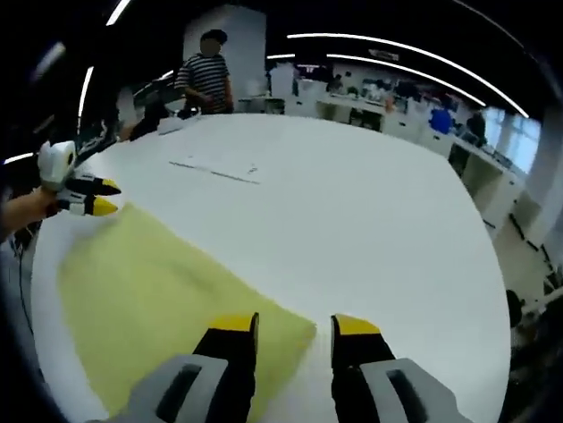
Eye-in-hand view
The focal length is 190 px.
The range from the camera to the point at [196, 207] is ten inches.
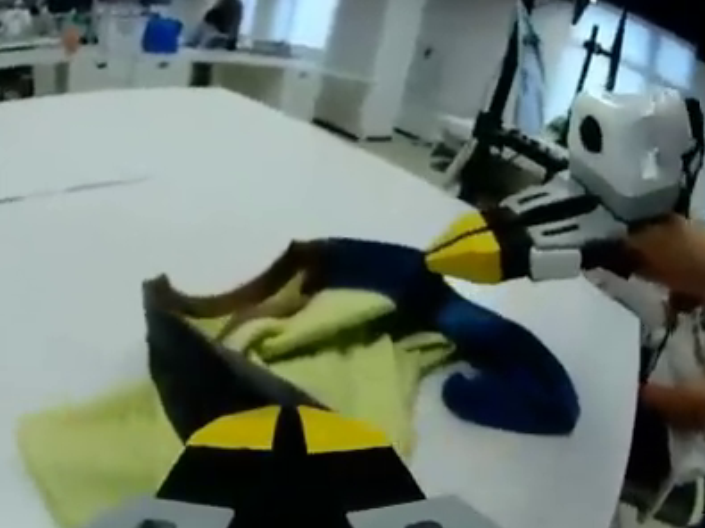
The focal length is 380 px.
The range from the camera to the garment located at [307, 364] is nine inches.
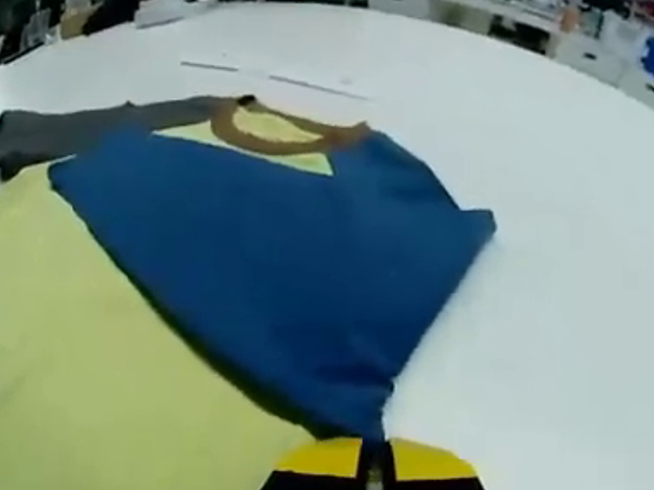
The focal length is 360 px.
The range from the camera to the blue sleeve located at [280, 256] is six inches.
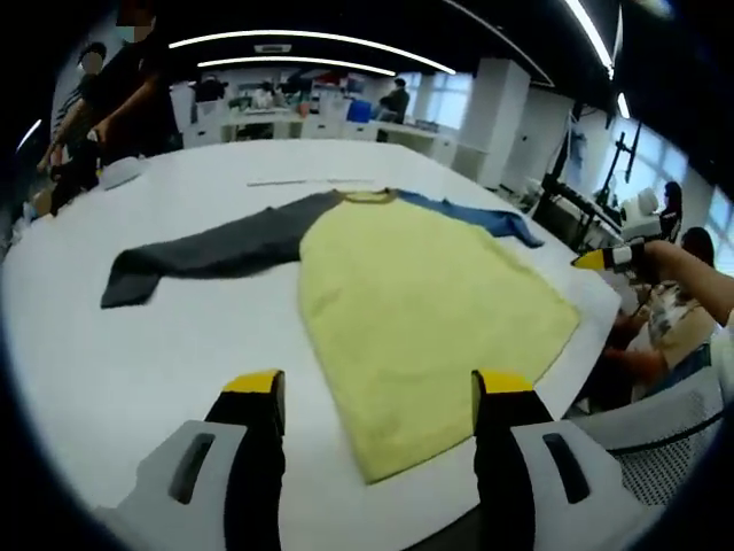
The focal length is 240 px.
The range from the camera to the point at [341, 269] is eleven inches.
